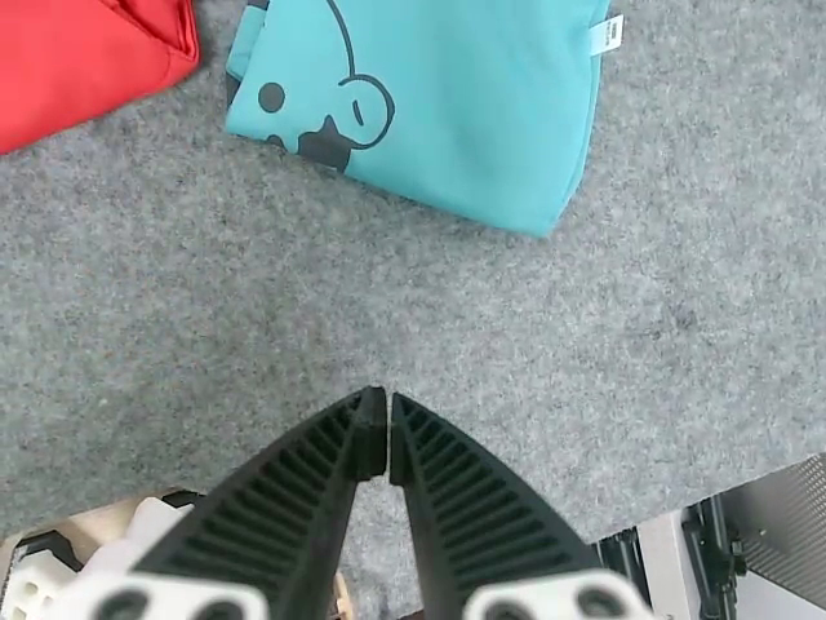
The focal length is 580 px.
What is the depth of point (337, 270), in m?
0.258
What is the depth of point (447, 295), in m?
0.273
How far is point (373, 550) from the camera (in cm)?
26.9
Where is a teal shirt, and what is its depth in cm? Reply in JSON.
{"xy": [439, 91], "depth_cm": 23.9}
